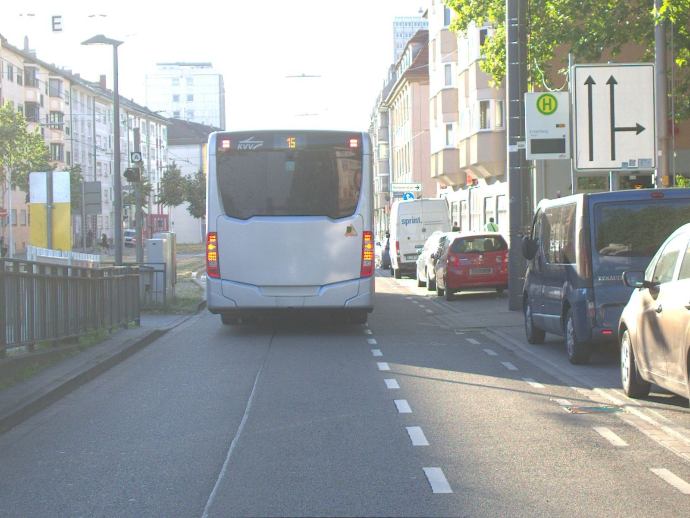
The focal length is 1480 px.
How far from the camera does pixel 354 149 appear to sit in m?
21.6

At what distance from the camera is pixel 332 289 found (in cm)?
2165

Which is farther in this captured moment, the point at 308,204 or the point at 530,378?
the point at 308,204

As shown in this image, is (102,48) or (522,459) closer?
(522,459)

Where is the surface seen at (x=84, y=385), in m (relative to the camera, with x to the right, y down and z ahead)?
(-2.53, 1.22, 14.39)

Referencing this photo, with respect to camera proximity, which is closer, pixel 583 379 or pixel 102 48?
pixel 583 379

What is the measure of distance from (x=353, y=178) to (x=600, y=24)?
20.9 metres

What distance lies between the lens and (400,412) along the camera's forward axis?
12757 mm

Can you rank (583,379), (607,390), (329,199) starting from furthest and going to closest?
(329,199) → (583,379) → (607,390)

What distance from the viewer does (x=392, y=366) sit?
17.3 metres

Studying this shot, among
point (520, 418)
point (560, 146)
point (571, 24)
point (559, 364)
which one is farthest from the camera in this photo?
point (571, 24)

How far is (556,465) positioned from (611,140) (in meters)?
13.1

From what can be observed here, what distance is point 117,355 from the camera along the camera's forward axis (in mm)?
17453

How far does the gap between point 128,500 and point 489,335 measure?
47.2 feet

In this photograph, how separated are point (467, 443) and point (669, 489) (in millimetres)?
2193

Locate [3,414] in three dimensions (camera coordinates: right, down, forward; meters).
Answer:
(-2.68, 1.21, 11.59)

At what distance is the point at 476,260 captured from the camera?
3234cm

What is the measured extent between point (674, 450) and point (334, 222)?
11.4 m

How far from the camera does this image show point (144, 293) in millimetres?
23164

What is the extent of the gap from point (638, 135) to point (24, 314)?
11087 millimetres

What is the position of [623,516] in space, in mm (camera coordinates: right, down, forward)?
(1523, 1401, 8104)

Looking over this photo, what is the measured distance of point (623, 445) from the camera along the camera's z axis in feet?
35.8

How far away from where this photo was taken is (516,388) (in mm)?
14755
